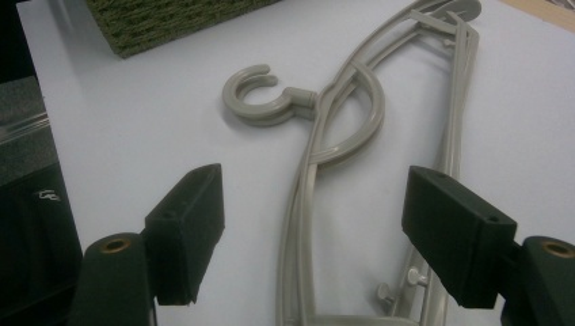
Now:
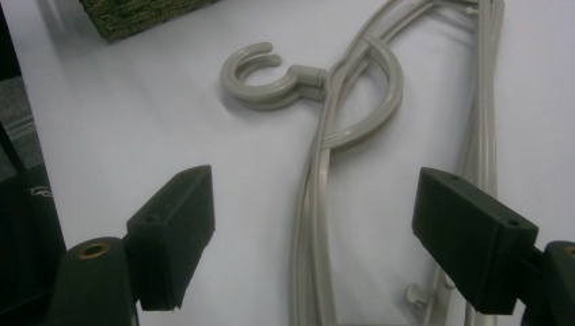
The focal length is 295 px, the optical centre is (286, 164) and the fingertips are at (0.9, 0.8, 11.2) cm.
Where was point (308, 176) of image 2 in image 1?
[297, 187]
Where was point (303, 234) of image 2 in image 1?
[290, 237]
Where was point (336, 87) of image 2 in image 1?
[326, 108]
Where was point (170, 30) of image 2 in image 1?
[177, 48]
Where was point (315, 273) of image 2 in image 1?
[299, 272]
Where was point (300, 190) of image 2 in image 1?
[289, 199]
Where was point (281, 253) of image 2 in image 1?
[270, 254]
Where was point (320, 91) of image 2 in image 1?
[311, 111]
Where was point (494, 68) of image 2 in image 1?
[465, 95]
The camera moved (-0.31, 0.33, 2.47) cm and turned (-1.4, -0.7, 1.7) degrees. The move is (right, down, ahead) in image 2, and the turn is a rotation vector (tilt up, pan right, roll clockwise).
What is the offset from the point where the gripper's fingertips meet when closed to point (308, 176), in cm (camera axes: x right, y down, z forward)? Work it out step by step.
In image 1: (297, 187)
Lens distortion: small
Without the rotation = (297, 187) rotated by (1.4, 0.7, -1.7) degrees = (301, 179)
Parallax in x = 301 - 308 = -7 px, too small to triangulate
Depth by eye ≈ 17.9 cm
Right of the camera = (x - centre x) · depth / focal length = (308 - 286) · 17.9 / 295 = 1.3 cm
Down from the camera = (y - centre y) · depth / focal length = (176 - 164) · 17.9 / 295 = 0.7 cm
Offset = (right, down, depth) - fingertips = (1.3, 0.7, 17.9) - (0.9, 0.8, 11.2) = (0.4, -0.1, 6.7) cm
Would the fingertips close on that exact spot? no
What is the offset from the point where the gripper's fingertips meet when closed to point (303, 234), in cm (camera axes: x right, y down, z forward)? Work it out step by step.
In image 1: (290, 237)
Lens distortion: small
Without the rotation = (290, 237) rotated by (1.4, 0.7, -1.7) degrees = (296, 229)
Parallax in x = 296 - 303 = -7 px, too small to triangulate
Depth by eye ≈ 16.2 cm
Right of the camera = (x - centre x) · depth / focal length = (303 - 286) · 16.2 / 295 = 0.9 cm
Down from the camera = (y - centre y) · depth / focal length = (234 - 164) · 16.2 / 295 = 3.8 cm
Offset = (right, down, depth) - fingertips = (0.9, 3.8, 16.2) - (0.9, 0.8, 11.2) = (0.0, 3.0, 5.0) cm
Would the fingertips close on that exact spot? no
